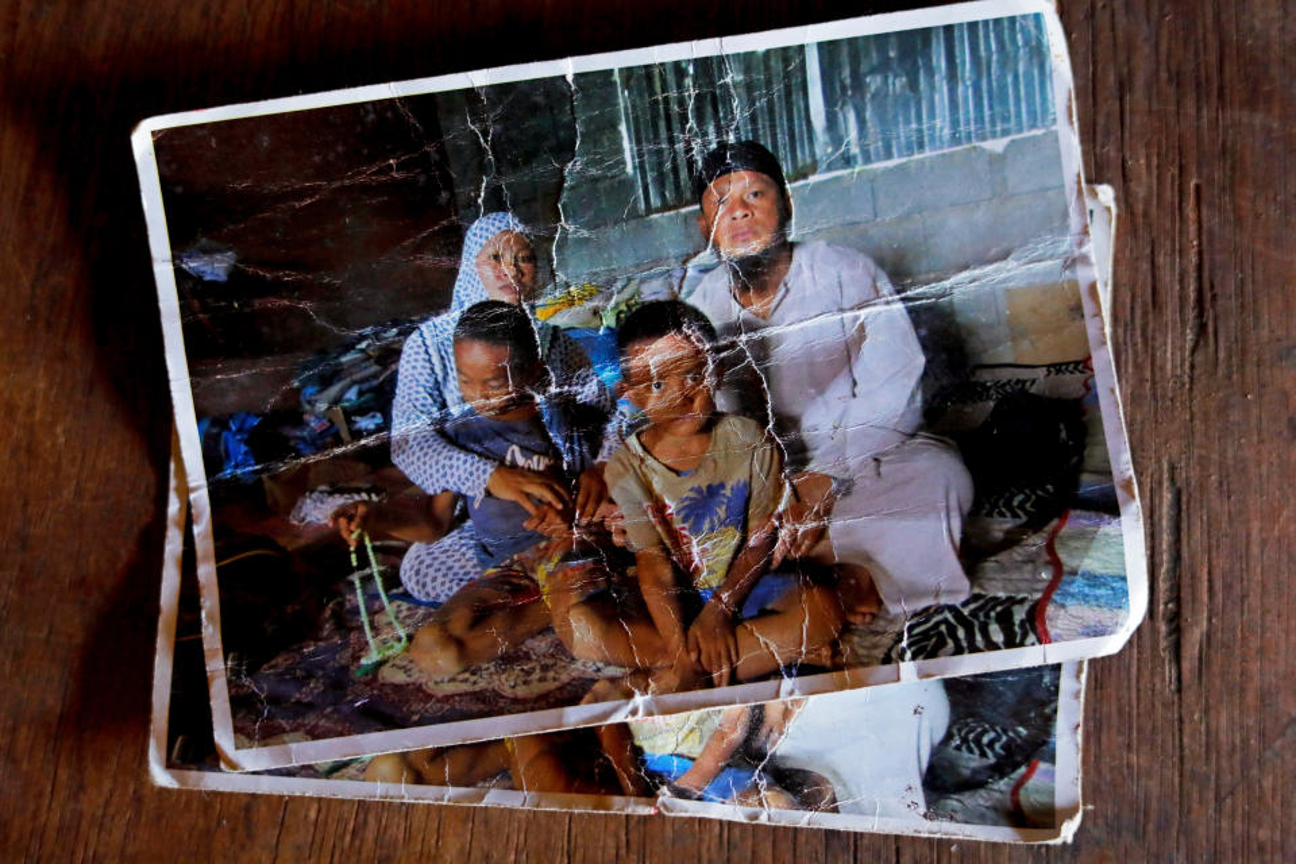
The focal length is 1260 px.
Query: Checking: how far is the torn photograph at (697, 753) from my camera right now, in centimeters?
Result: 23.9 centimeters
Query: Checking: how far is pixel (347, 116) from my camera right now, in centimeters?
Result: 23.5 centimeters
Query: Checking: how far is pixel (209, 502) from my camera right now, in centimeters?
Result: 23.7 centimeters
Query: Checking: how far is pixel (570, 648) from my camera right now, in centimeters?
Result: 23.3 centimeters
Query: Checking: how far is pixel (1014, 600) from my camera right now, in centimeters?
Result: 22.9 centimeters
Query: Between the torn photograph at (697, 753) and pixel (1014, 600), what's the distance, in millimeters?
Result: 66 millimeters
